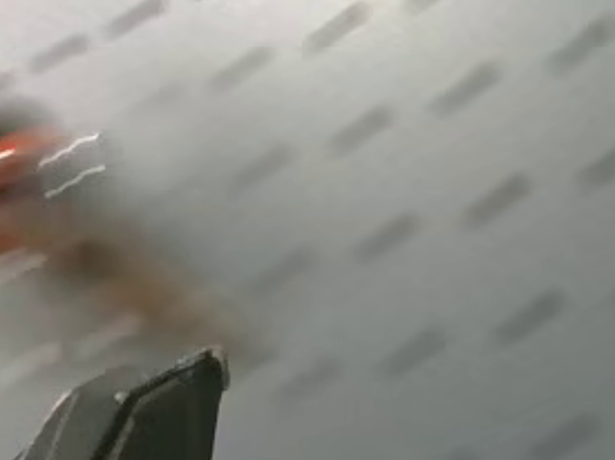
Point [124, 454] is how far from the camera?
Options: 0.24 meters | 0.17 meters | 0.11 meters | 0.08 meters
0.08 meters
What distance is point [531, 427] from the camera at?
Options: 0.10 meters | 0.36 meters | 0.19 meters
0.19 meters
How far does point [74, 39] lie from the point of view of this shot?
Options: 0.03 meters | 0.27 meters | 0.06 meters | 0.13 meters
0.27 meters
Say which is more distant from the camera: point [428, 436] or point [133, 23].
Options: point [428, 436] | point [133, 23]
point [133, 23]
